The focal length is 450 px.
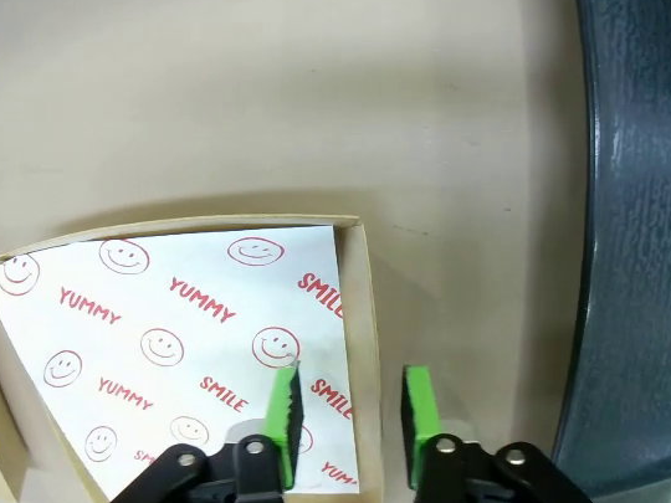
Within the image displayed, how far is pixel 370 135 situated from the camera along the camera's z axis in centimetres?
14.4

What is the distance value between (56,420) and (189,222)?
0.103 meters

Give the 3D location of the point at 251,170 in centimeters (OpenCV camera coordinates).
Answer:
(-2.8, -2.7, 14.9)

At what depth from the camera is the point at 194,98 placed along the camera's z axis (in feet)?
0.470

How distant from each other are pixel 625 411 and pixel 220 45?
0.217m

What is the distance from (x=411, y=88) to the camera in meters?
0.138

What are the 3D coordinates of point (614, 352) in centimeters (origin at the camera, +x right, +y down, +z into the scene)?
(11.0, 3.9, 15.1)

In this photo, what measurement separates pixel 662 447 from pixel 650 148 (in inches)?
5.79

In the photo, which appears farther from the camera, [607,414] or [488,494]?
[607,414]

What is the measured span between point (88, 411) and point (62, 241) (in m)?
0.074

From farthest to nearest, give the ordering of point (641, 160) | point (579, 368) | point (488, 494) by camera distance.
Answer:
point (579, 368), point (641, 160), point (488, 494)

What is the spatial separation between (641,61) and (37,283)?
0.739 feet

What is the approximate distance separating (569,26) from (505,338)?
117mm

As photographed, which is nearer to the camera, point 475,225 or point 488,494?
point 488,494

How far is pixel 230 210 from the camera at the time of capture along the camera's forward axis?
15.4 cm

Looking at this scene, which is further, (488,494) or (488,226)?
(488,226)

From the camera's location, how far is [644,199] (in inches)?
5.30

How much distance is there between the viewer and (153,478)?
8.3cm

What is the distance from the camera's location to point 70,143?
0.150 m

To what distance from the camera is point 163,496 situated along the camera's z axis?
0.255 ft

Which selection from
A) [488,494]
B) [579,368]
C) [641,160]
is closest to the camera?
[488,494]

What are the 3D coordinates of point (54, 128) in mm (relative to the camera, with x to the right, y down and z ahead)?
(-110, -49, 148)

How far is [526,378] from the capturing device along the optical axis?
165mm
